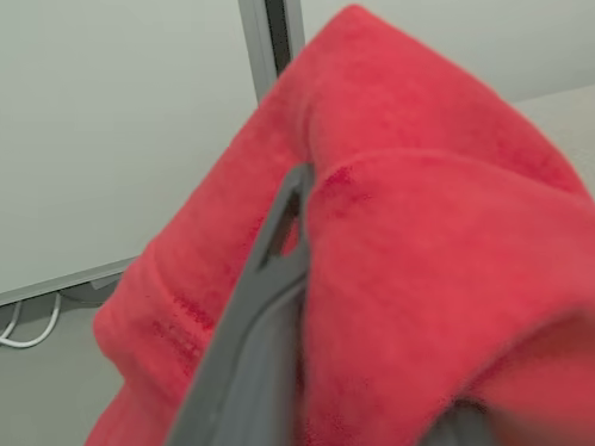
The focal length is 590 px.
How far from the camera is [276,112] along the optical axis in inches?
4.09

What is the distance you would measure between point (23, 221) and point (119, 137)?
6.71 inches

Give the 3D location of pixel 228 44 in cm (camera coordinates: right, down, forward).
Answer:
(-8.7, -21.9, 70.1)

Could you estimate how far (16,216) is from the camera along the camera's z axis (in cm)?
76.8

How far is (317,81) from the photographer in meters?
0.09

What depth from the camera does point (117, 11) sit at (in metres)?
0.65

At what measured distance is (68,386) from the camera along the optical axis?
0.80m

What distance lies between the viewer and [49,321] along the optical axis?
2.912 ft

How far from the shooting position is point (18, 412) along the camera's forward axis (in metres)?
0.78

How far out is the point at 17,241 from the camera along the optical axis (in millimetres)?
791

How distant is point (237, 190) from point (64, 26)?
624 mm

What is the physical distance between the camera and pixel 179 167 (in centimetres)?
78.4

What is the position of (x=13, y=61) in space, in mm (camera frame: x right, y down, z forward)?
(-320, -182, 652)

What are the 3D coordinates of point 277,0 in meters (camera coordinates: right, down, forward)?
(-0.027, -0.273, 0.689)
